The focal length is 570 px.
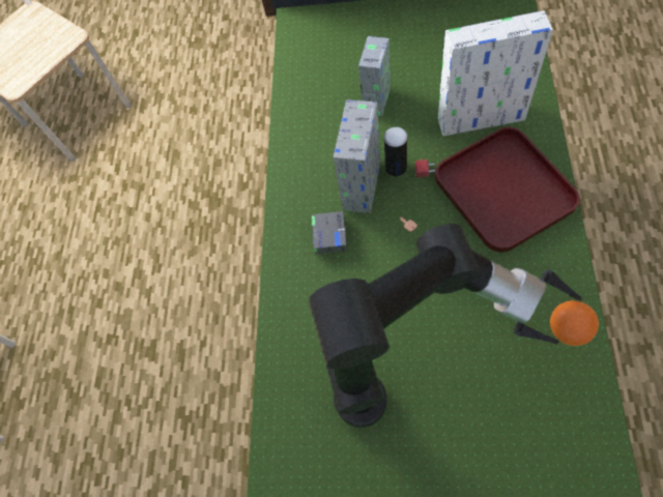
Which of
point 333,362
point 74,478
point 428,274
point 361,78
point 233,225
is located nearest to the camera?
point 333,362

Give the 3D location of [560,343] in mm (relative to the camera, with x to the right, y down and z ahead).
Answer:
(476, 197, 1176)

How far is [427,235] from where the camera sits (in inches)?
36.75

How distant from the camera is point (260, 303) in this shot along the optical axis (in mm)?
1289

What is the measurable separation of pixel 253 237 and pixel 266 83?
85.0 cm

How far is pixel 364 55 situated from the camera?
134.2 centimetres

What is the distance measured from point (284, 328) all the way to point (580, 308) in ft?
1.988

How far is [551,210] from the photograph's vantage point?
4.278ft

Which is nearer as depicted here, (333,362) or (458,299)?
(333,362)

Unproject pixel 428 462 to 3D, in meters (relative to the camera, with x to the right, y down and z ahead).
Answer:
(0.189, 0.418, 1.106)

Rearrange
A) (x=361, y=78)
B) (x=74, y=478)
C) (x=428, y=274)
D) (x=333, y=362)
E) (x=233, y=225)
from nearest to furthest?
(x=333, y=362) → (x=428, y=274) → (x=361, y=78) → (x=74, y=478) → (x=233, y=225)

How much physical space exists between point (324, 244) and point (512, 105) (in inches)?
22.20

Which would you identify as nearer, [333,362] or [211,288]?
[333,362]

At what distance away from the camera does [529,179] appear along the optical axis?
1345 mm

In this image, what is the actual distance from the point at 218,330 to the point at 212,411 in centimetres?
31.5

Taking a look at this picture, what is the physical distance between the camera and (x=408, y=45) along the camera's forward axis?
1.572 m

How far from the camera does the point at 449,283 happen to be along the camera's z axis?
91.8 centimetres

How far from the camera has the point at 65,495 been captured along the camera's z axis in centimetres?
205.5

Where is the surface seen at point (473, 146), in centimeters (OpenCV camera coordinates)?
(34.8, -24.9, 138.3)

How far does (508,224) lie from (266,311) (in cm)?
58.7

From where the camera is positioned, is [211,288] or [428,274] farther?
[211,288]

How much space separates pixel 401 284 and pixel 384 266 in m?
0.511

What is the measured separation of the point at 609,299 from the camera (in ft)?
7.021
